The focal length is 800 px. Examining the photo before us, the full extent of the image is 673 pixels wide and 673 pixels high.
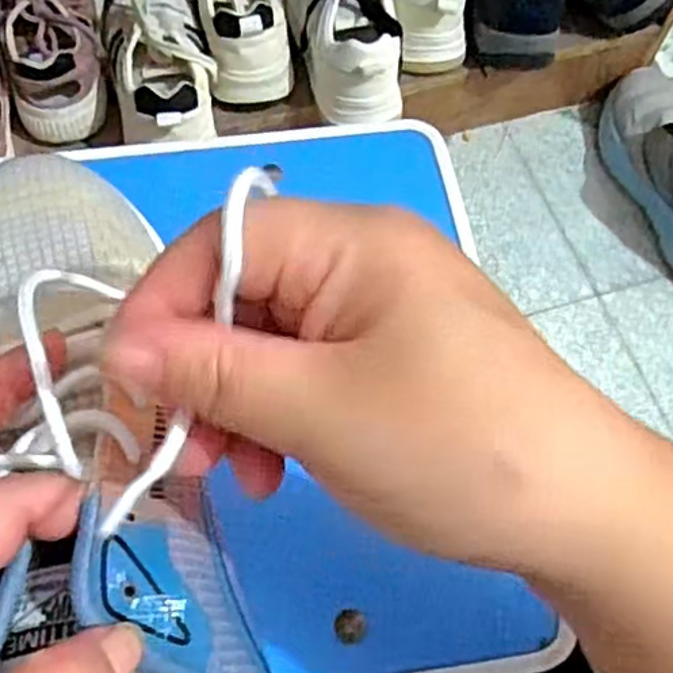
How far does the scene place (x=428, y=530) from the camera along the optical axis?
161 millimetres

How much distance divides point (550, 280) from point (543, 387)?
71.7cm

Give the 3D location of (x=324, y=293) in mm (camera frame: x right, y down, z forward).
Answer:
(-3, -9, 167)

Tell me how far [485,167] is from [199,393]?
795 millimetres

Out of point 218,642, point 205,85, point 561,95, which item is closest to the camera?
point 218,642

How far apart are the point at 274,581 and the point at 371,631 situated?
3.8 cm

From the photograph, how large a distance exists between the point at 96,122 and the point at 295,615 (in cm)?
60.6

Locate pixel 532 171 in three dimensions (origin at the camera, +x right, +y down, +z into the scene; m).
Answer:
(0.225, -0.190, 0.917)

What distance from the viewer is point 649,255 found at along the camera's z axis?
0.88m

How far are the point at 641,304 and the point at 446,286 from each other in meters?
0.75

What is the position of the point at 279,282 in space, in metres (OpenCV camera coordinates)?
(-0.012, -0.012, 0.169)

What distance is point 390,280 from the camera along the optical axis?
16.0 cm

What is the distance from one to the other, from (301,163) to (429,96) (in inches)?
20.06

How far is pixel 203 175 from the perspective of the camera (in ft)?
1.16

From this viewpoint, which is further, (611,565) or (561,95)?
(561,95)

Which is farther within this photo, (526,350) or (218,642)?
(218,642)

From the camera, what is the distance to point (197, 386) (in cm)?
17.0

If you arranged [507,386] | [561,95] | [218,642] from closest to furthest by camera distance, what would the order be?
1. [507,386]
2. [218,642]
3. [561,95]

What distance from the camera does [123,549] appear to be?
20.2 centimetres

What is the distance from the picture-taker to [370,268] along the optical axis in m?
0.16

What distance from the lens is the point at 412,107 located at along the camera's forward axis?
817mm

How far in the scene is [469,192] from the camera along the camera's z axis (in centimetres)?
89.4

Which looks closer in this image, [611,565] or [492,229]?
[611,565]
